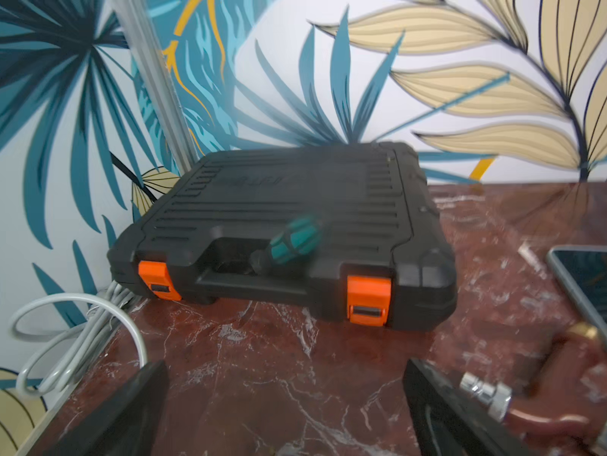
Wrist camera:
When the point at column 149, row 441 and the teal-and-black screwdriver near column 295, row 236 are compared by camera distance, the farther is the teal-and-black screwdriver near column 295, row 236.
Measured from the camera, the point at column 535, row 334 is 0.245 m away.
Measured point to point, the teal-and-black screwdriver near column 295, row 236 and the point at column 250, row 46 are 0.314 m apart.
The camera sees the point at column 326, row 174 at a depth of 0.349 m.
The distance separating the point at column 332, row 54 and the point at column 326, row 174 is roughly 0.170 m.
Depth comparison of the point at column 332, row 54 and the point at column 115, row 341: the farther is the point at column 332, row 54.
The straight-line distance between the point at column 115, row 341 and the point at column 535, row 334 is 0.423 m.
